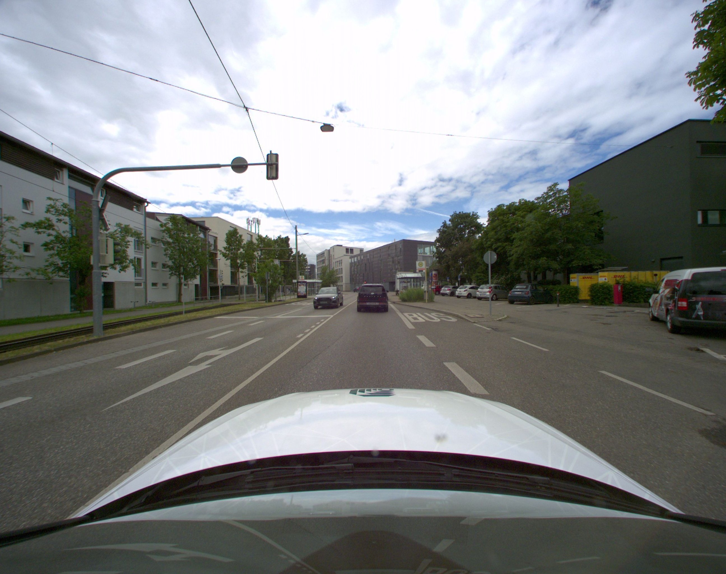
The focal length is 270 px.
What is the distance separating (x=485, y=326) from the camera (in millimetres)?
9564

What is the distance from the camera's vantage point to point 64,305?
19694mm

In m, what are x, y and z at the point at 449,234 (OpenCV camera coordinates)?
(12.40, -7.61, 41.35)

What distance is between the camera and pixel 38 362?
6.07 metres

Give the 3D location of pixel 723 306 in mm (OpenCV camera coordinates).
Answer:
(8702, 511, 6645)

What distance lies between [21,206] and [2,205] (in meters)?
0.89

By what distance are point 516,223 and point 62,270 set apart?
1385 inches

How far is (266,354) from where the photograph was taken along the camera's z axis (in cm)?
623

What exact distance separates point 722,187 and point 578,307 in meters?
13.7

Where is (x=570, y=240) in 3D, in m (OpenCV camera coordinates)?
(15.52, -3.41, 20.82)

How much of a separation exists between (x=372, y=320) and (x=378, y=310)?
16.3 ft

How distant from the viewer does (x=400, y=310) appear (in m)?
16.9

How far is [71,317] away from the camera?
1728 centimetres

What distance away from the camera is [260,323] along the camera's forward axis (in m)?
12.1

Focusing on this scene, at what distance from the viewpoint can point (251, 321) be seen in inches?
529

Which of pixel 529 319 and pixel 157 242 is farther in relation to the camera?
pixel 157 242

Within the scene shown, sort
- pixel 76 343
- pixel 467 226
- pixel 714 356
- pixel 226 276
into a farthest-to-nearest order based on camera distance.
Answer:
pixel 226 276 → pixel 467 226 → pixel 76 343 → pixel 714 356

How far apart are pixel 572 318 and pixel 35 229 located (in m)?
31.3

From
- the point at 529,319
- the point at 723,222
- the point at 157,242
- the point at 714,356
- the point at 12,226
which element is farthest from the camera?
the point at 157,242

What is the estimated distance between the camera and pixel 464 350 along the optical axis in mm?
6209

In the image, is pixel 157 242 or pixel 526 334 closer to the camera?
pixel 526 334

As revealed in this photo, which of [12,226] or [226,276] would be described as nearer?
[12,226]

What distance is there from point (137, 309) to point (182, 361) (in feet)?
82.9
